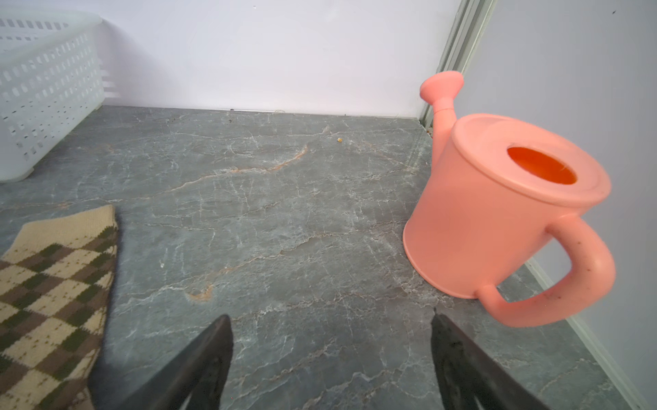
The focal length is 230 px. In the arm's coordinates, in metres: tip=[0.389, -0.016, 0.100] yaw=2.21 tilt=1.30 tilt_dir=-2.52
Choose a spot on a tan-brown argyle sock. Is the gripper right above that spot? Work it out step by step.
Tan-brown argyle sock: at (58, 261)
Going straight down, the gripper lands at: (322, 383)
Gap right in the image: about -0.219 m
Gap up in the image: about 0.068 m
Image right, in the arm's axes = (cos(yaw), sin(yaw)) = (cos(2.21), sin(2.21)) = (-0.597, 0.803)
Image up, in the arm's axes = (-sin(yaw), cos(yaw)) = (-0.803, -0.597)
Move = gap right * image right + gap up * image up = -0.219 * (-0.597, 0.803) + 0.068 * (-0.803, -0.597) = (0.076, -0.216) m
Target = tip + move = (0.389, -0.016) + (0.076, -0.216) = (0.465, -0.232) m
Length of the move = sqrt(0.076^2 + (-0.216)^2) = 0.229 m
Lined up (within 0.02 m)? 0.229 >= 0.02, so no
